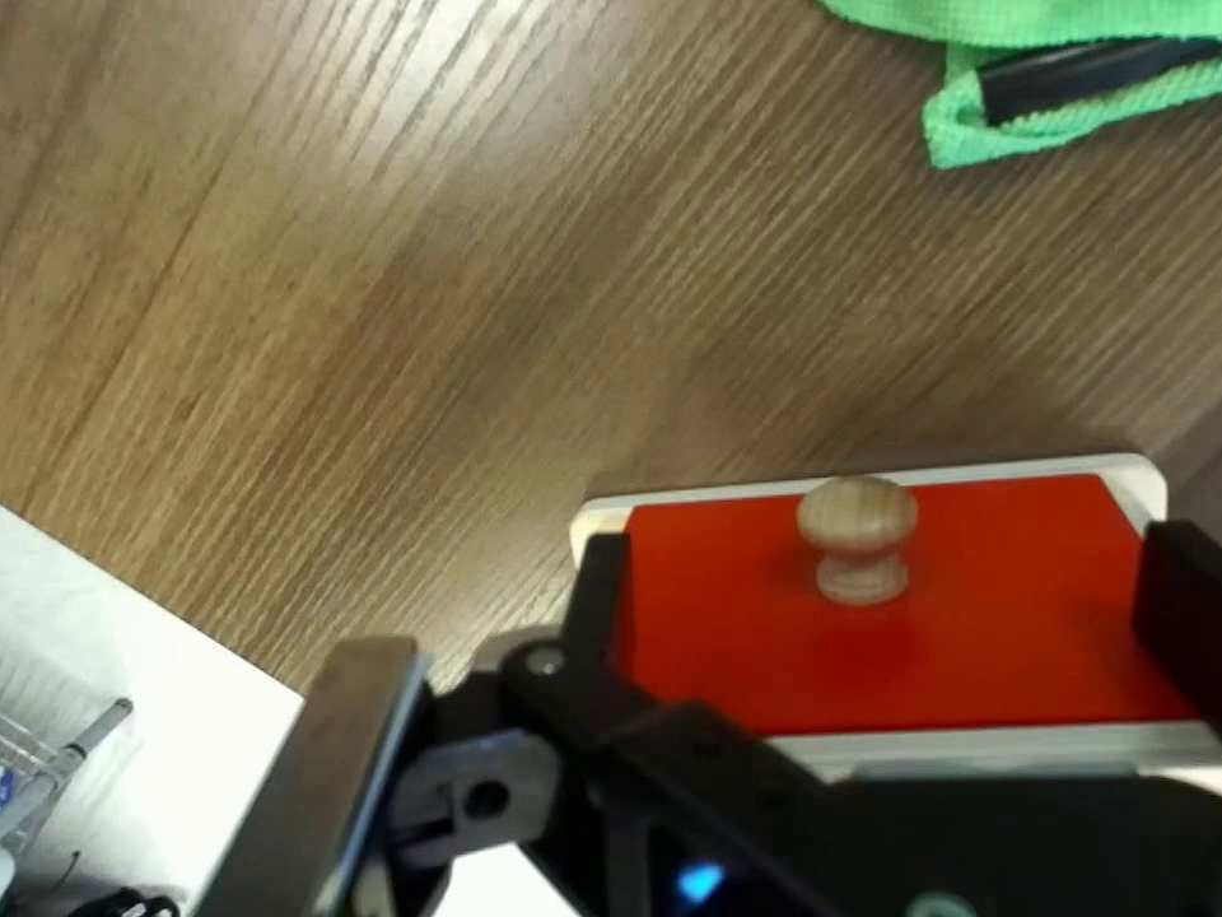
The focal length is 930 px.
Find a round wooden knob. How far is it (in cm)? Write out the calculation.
Position in the image: (859, 511)
Endpoints: (857, 476), (857, 605)
Size in the image = 605 - 476 = 129 px
Real size ≈ 2.7 cm
Distance = focal length * real size / size in the image = 930 * 2.7 / 129 = 19.5 cm
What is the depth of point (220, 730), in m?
1.29
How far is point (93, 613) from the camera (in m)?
1.22
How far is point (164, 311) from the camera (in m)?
0.25
